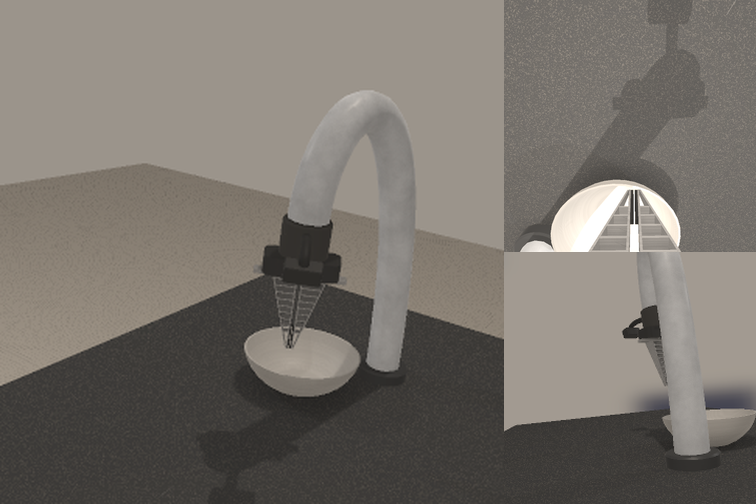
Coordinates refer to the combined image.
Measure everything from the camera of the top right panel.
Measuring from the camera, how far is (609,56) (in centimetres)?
25.3

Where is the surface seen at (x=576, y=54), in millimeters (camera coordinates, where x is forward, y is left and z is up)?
(253, 74, 99)

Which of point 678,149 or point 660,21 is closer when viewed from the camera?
point 660,21

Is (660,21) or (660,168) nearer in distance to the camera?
(660,21)

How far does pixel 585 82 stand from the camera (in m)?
0.263

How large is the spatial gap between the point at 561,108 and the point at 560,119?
0.018m

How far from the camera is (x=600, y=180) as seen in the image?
0.311m

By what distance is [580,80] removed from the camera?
263 mm

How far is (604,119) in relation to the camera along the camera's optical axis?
28.0cm

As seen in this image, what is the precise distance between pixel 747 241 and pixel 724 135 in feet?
0.797

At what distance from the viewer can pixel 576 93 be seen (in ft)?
0.880

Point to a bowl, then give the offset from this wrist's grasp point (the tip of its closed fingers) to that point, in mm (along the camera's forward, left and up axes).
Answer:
(597, 211), offset (156, 63, -92)

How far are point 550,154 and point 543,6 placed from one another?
0.688ft

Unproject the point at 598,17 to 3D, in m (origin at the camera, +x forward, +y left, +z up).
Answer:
(0.240, 0.042, 0.144)

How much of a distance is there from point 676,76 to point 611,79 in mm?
96

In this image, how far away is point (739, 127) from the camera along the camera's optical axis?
286 millimetres

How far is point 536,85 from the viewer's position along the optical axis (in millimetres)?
264
